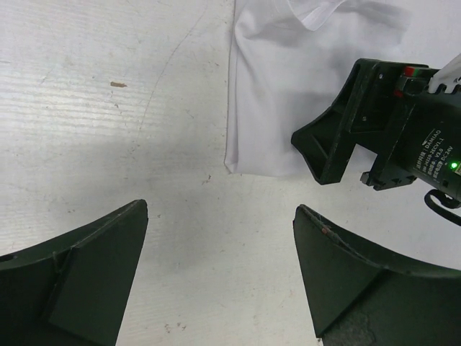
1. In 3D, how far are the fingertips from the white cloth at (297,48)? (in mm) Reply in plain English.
roughly 223mm
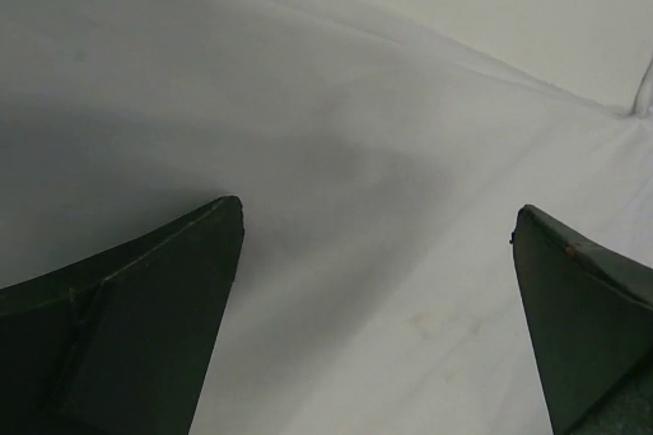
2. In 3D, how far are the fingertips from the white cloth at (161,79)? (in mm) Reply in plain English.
roughly 69mm
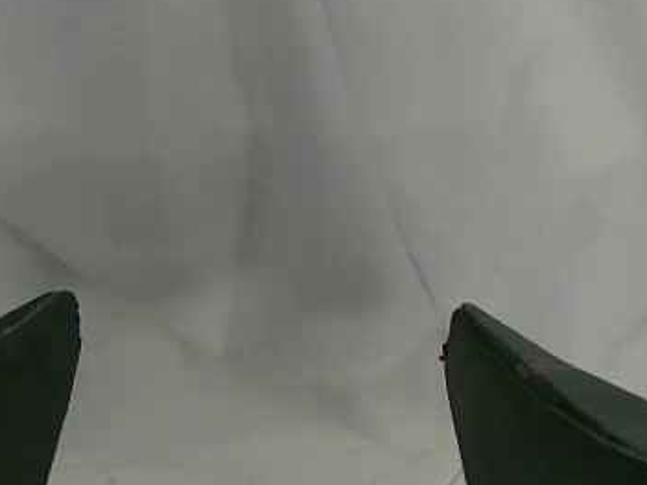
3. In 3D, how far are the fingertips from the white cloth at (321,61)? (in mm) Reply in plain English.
roughly 78mm
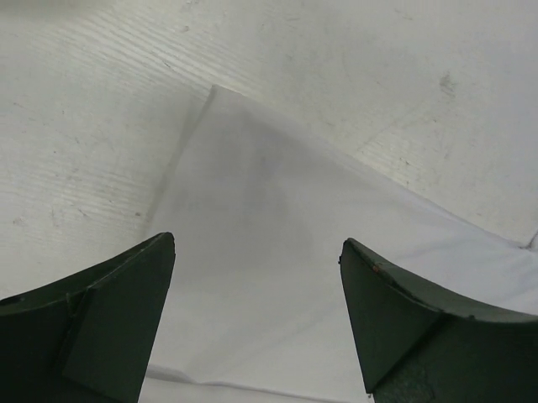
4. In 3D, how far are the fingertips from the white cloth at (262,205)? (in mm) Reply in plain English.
roughly 101mm
